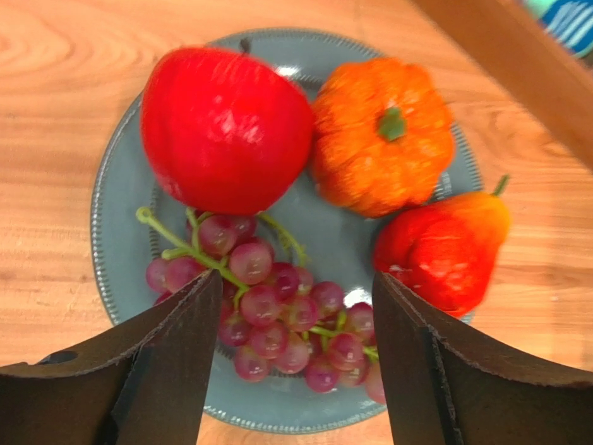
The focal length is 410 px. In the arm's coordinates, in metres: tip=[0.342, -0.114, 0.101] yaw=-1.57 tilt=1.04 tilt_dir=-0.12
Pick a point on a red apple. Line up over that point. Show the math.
Red apple: pixel (227, 112)
Going straight down, the gripper lands at: (277, 285)
Gap right in the image ~ -0.028 m
Gap up in the image ~ 0.065 m
Image right, in the arm's axes = (cos(yaw), sin(yaw)) = (cos(-1.57), sin(-1.57)) = (0.001, -1.000)
Image up, in the arm's axes = (-sin(yaw), cos(yaw)) = (1.000, 0.001)
Move = gap right * image right + gap up * image up = -0.028 * (0.001, -1.000) + 0.065 * (1.000, 0.001) = (0.065, 0.028) m
Target = tip + move = (0.342, -0.114) + (0.065, 0.028) = (0.407, -0.086) m
Distance to move = sqrt(0.065**2 + 0.028**2) = 0.071 m
Lined up before the move (within 0.02 m)? 0.071 >= 0.02, so no
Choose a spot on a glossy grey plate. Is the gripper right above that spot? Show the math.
Glossy grey plate: pixel (275, 405)
Going straight down, the gripper lands at: (277, 285)
Gap right in the image ~ 0.005 m
Gap up in the image ~ -0.061 m
Image right, in the arm's axes = (cos(yaw), sin(yaw)) = (cos(-1.57), sin(-1.57)) = (0.001, -1.000)
Image up, in the arm's axes = (-sin(yaw), cos(yaw)) = (1.000, 0.001)
Move = gap right * image right + gap up * image up = 0.005 * (0.001, -1.000) + (-0.061) * (1.000, 0.001) = (-0.061, -0.005) m
Target = tip + move = (0.342, -0.114) + (-0.061, -0.005) = (0.281, -0.119) m
Distance to move = sqrt((-0.061)**2 + (-0.005)**2) = 0.061 m
Lined up (within 0.02 m)? 0.061 >= 0.02, so no
